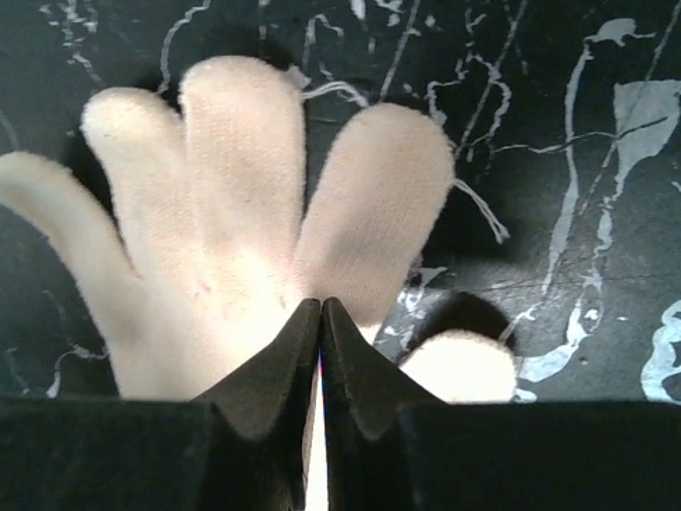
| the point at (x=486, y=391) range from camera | 15.6 cm |
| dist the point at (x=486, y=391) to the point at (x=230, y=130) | 10.0 cm |
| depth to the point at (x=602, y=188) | 12.7 cm |
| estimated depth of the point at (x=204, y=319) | 17.4 cm |
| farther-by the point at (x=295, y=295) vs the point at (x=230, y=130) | 2.1 cm |
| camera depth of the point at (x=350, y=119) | 13.6 cm |
